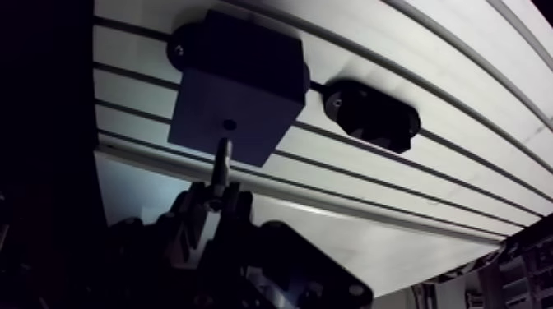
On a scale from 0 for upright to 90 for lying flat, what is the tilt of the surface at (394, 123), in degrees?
Approximately 15 deg.
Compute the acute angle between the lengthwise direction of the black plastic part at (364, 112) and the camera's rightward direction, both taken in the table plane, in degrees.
Approximately 8 deg.
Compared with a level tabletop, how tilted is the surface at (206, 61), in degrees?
Approximately 90 deg.
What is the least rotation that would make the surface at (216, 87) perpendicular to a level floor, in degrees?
Approximately 89 deg.
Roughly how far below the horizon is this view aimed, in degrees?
Approximately 37 deg.
